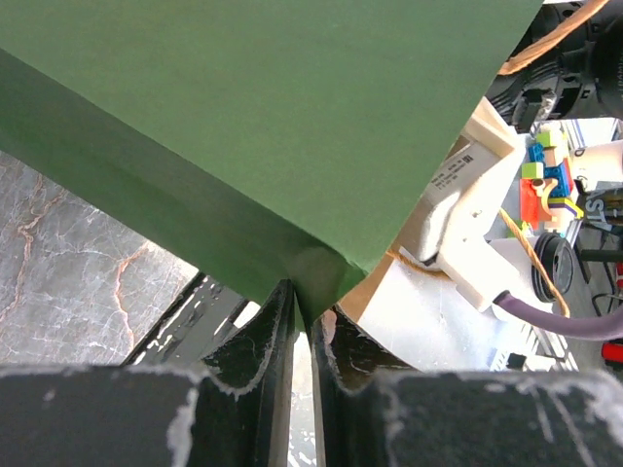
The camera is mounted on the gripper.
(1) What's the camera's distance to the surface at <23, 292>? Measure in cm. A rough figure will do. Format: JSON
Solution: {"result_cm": 27}
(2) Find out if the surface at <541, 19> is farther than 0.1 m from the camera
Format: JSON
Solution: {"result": true}
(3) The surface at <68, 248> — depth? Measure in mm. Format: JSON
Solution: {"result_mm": 282}
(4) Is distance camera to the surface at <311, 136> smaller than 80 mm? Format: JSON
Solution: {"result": false}
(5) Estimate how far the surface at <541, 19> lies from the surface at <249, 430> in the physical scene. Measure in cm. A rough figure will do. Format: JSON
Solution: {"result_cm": 22}
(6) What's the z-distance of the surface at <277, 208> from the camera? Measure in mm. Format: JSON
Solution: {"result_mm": 110}
